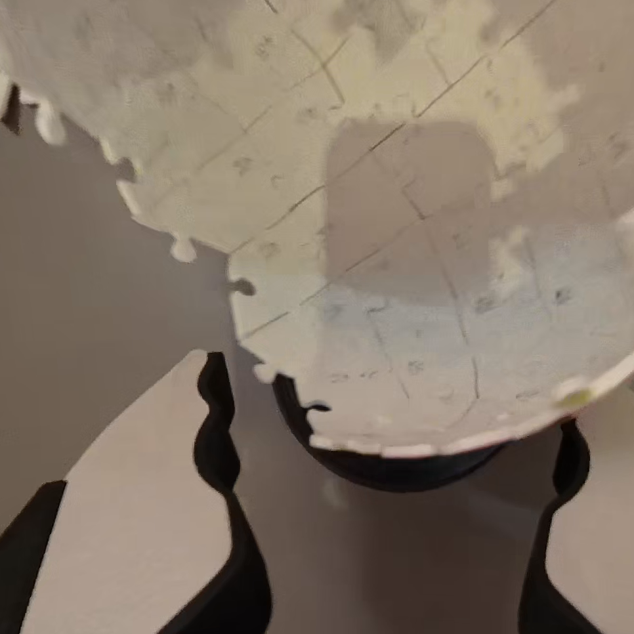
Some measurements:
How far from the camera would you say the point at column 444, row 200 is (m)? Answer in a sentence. From the lens, the point at column 444, row 200 is about 0.092 meters away.
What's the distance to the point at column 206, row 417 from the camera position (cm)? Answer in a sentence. The point at column 206, row 417 lies at roughly 10.2 centimeters from the camera.
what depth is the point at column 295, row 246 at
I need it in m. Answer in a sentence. The point at column 295, row 246 lies at roughly 0.107 meters from the camera.
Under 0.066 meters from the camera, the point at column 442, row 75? no
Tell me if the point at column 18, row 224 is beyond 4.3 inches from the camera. yes
